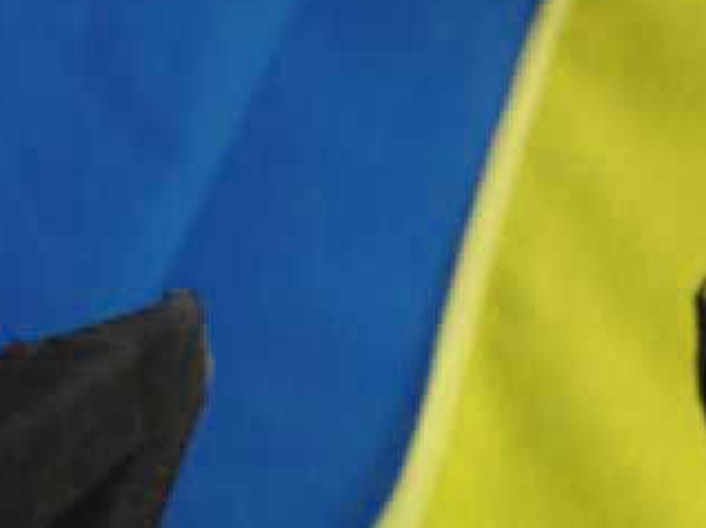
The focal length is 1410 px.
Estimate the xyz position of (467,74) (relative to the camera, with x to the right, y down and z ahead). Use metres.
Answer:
(0.023, -0.038, 0.283)

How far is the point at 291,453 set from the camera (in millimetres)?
247

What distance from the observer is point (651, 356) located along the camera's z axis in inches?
9.83

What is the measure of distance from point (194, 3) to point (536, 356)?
10.4 centimetres

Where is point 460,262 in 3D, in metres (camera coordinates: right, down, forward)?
(0.020, 0.000, 0.263)

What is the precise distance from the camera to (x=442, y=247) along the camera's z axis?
0.868 ft

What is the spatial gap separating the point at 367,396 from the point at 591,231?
53 millimetres

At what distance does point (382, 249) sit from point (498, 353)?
0.030 meters

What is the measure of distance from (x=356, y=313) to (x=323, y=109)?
46 millimetres

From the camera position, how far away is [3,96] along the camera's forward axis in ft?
0.926

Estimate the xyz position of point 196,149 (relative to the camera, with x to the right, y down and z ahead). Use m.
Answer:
(-0.030, -0.022, 0.278)

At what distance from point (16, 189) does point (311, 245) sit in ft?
0.187

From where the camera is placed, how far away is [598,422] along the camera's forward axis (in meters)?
0.245

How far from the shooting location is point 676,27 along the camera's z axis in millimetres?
283

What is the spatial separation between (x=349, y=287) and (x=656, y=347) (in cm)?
5.7

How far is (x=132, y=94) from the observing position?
28.2 cm

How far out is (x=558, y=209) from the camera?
26.6 centimetres

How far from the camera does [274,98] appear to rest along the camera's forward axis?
11.14 inches
